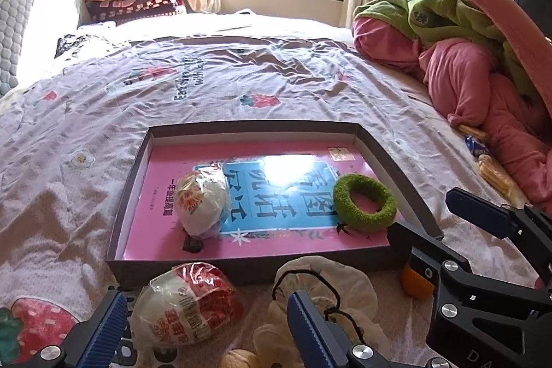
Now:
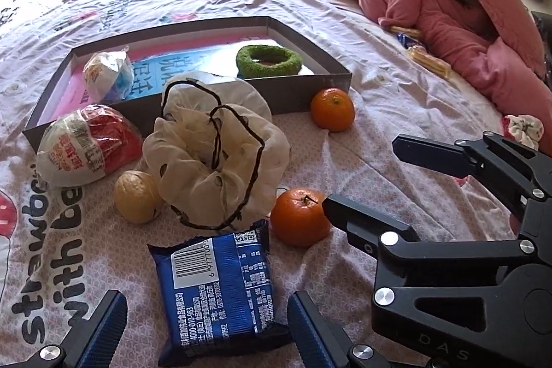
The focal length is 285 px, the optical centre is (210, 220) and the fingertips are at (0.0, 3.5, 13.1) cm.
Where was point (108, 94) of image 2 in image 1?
[207, 232]
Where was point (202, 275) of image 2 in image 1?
out of view
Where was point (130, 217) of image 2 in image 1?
out of view
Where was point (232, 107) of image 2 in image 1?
[351, 315]
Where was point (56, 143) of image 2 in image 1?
[161, 316]
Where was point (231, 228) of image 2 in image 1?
out of view
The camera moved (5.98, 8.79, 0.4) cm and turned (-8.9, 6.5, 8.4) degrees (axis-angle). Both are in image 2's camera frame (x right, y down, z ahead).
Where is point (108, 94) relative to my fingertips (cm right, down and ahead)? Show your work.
In image 1: (207, 232)
Lens distortion: too large to triangulate
Depth ≈ 22.4 cm
Right of the camera ≈ -9.0 cm
Down from the camera ≈ -11.2 cm
From the fingertips = (right, down, depth) - fingertips = (-9.0, -11.2, 22.4) - (0.0, 3.5, 13.1) = (-9.0, -14.7, 9.3) cm
Between the fingers? no
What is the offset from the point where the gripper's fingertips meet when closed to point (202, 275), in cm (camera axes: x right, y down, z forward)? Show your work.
In image 1: out of view, so can't triangulate
Depth ≈ 13.3 cm
Right of the camera = (x - centre x) · depth / focal length = (202 - 210) · 13.3 / 285 = -0.4 cm
Down from the camera = (y - centre y) · depth / focal length = (275 - 220) · 13.3 / 285 = 2.6 cm
From the fingertips = (right, down, depth) - fingertips = (-0.4, 2.6, 13.3) - (0.0, 3.5, 13.1) = (-0.4, -0.9, 0.2) cm
Between the fingers? yes
